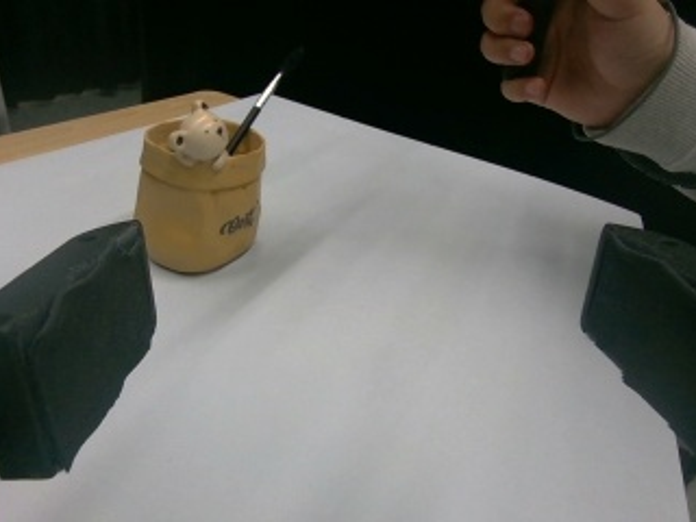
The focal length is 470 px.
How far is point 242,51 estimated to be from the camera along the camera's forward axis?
47.10 inches

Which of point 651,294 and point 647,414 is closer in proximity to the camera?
point 651,294

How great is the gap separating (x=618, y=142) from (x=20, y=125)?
2412mm

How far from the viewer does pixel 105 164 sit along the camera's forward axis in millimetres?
410

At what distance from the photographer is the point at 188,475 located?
19.4cm

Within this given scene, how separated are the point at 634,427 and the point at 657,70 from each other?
0.758 ft

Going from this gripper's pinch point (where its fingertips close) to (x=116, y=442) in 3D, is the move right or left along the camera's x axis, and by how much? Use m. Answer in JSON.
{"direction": "left", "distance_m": 0.106}

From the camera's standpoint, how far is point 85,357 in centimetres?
6.3

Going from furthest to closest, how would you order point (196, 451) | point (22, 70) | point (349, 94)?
1. point (22, 70)
2. point (349, 94)
3. point (196, 451)

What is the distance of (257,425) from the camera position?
220 millimetres

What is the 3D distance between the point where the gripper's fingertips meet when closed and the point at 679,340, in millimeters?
59

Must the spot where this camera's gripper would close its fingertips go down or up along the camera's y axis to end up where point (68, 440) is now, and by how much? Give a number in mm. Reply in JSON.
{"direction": "down", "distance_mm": 22}

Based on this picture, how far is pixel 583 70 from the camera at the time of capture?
332 millimetres

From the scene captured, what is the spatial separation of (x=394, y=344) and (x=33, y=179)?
31.0cm

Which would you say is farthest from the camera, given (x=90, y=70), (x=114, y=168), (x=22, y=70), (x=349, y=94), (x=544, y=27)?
(x=90, y=70)

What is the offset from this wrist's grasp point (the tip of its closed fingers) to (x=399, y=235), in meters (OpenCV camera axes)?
(0.036, -0.023, 0.284)

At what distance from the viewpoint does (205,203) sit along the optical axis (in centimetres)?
27.7

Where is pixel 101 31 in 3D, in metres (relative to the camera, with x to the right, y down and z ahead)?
(-1.248, -1.160, 2.336)

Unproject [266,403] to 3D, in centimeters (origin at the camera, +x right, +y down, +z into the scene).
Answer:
(-4.0, 7.0, 23.1)

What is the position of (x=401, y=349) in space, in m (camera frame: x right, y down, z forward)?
(0.031, 0.052, 0.282)

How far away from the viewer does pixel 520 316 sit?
1.080ft

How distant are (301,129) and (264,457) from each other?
44.4 centimetres

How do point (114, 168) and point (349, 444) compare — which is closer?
point (349, 444)

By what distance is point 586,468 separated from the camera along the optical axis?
23.3 cm

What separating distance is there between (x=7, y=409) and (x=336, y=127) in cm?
58.7

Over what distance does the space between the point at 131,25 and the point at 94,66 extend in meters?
0.306

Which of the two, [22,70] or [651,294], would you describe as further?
[22,70]
